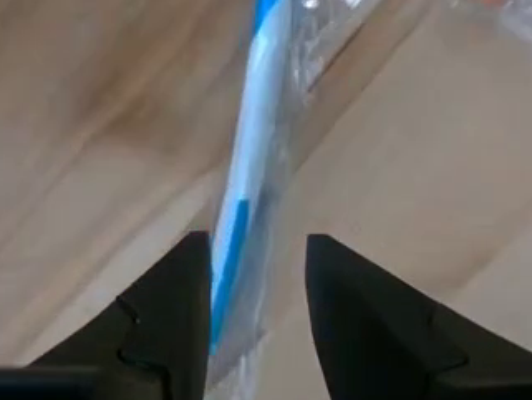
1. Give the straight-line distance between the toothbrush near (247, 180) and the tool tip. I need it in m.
0.031 metres
